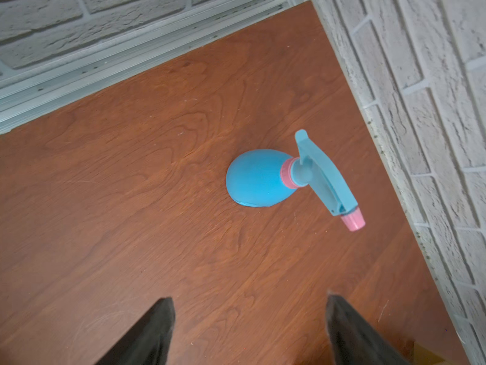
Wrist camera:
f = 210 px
Measured left/right from the fingertips, the blue pressure sprayer at (x=265, y=175) sits 16 millimeters to the right.
The approach-axis offset between the TCP and the blue pressure sprayer at (x=265, y=175) is 155 millimeters.
